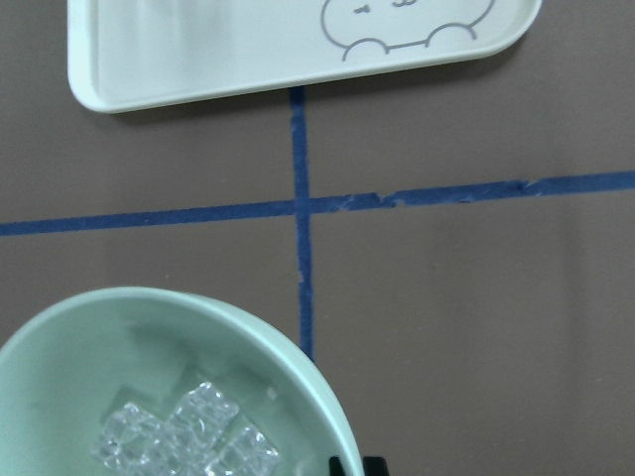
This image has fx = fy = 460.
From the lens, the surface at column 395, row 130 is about 28.0 cm away.
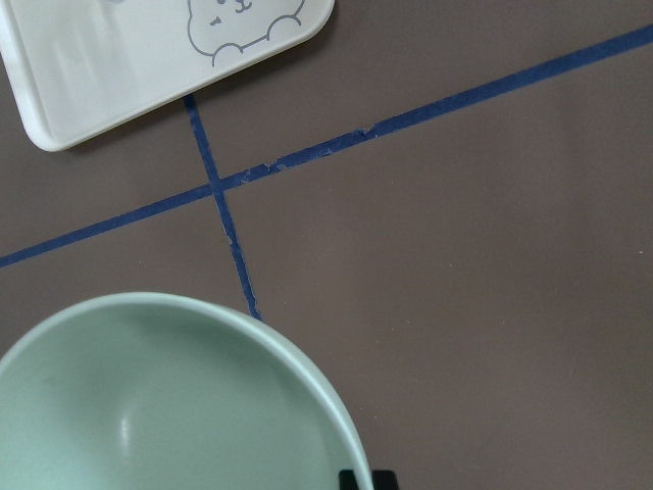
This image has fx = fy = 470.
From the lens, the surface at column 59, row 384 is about 18.1 cm away.
